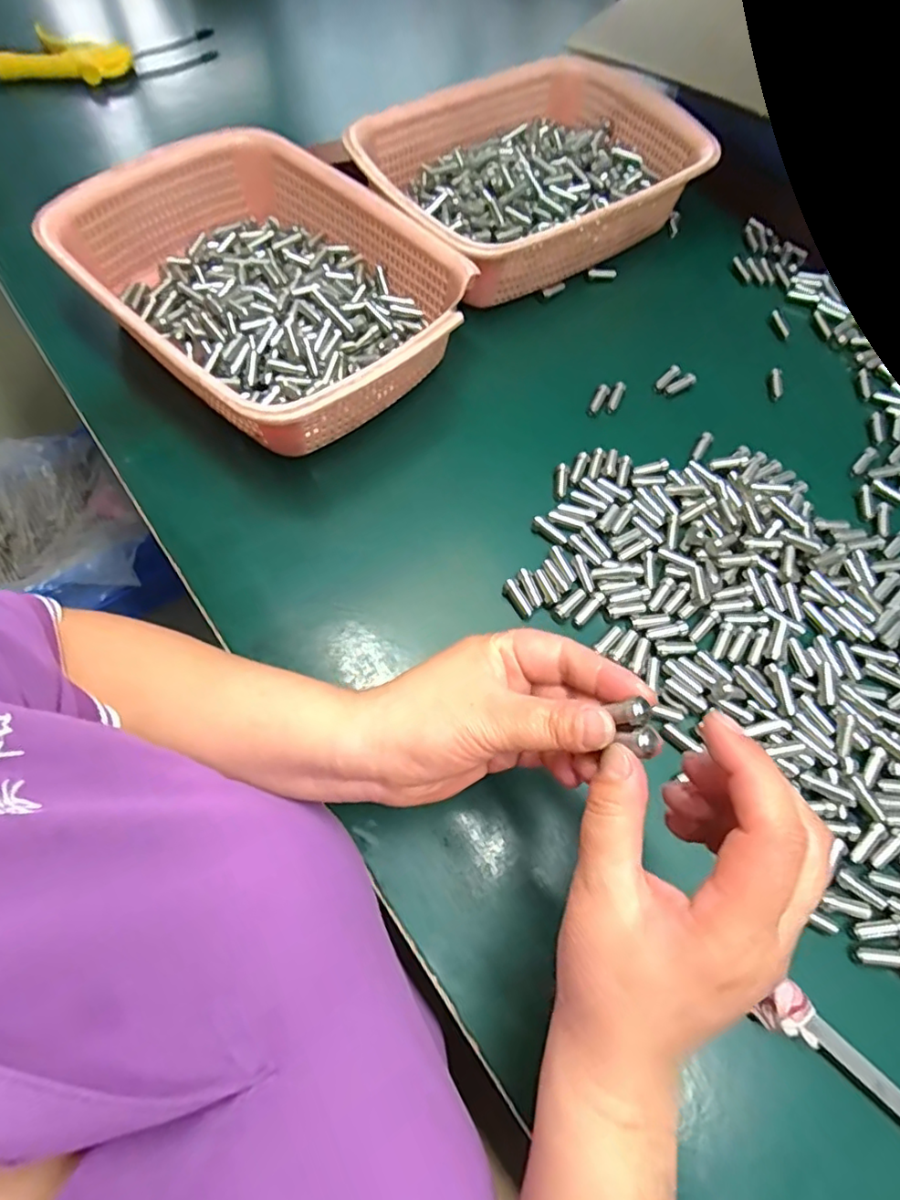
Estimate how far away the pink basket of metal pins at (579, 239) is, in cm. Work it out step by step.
Edge pixels: (343, 135), (719, 158)
Physical span ~ 34.2 cm
Apparent span = sqrt((719 - 343)**2 + (158 - 135)**2) = 377 px
Focal length ~ 580 px
Distance from the camera = focal length * physical span / apparent span = 580 * 34.2 / 377 = 52.6 cm
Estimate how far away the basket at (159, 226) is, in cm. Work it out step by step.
Edge pixels: (122, 164), (410, 393)
Physical span ~ 28.4 cm
Apparent span = sqrt((410 - 122)**2 + (393 - 164)**2) = 368 px
Distance from the camera = focal length * physical span / apparent span = 580 * 28.4 / 368 = 44.8 cm
